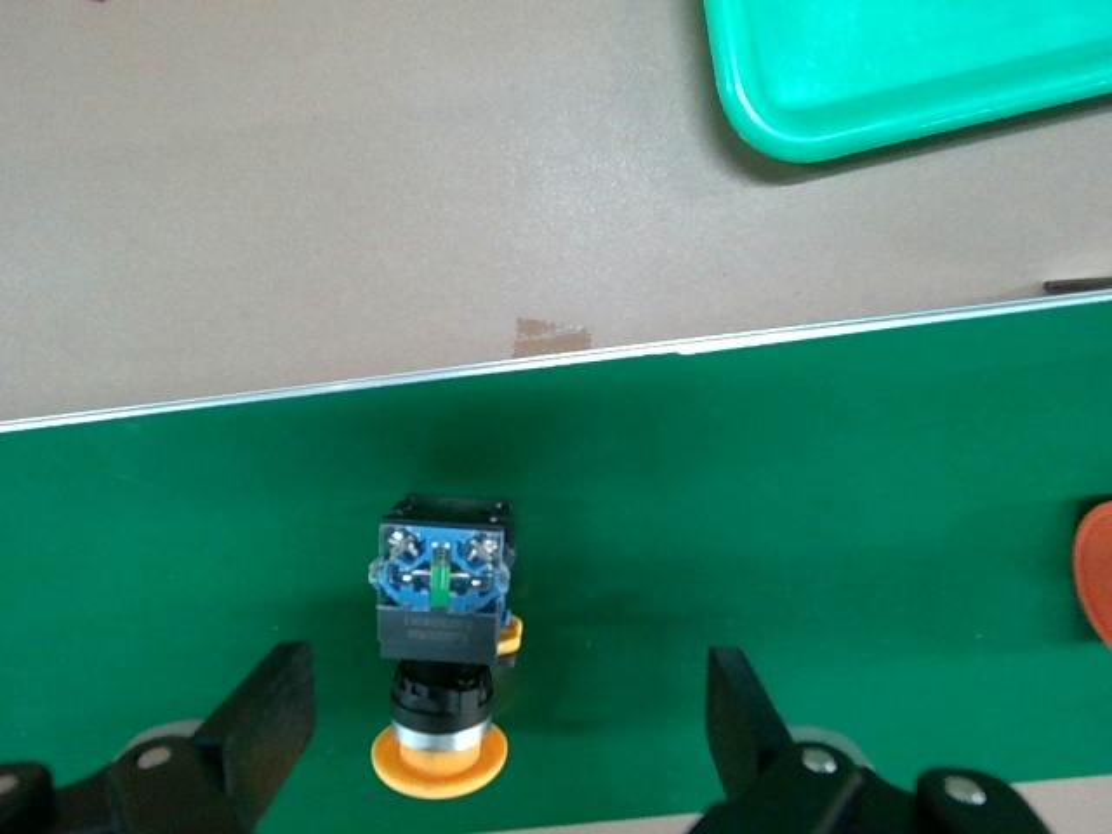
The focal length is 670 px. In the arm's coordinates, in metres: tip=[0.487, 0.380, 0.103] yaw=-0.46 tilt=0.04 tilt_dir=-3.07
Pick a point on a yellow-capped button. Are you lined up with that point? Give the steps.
Yellow-capped button: at (443, 600)
Spot straight below the gripper: (522, 628)
Offset right in the image ≈ -0.017 m
Offset up in the image ≈ 0.018 m
Image right, in the arm's axes = (cos(yaw), sin(yaw)) = (cos(-0.46), sin(-0.46)) = (0.896, -0.444)
Image up, in the arm's axes = (-sin(yaw), cos(yaw)) = (0.444, 0.896)
Move = offset right · image right + offset up · image up = -0.017 · (0.896, -0.444) + 0.018 · (0.444, 0.896) = (-0.007, 0.024) m
Goal = tip + move = (0.487, 0.380) + (-0.007, 0.024) = (0.480, 0.404) m
Distance to move = √((-0.007)² + 0.024²) = 0.025 m
Lined up (within 0.02 m)? 0.025 ≥ 0.02, so no
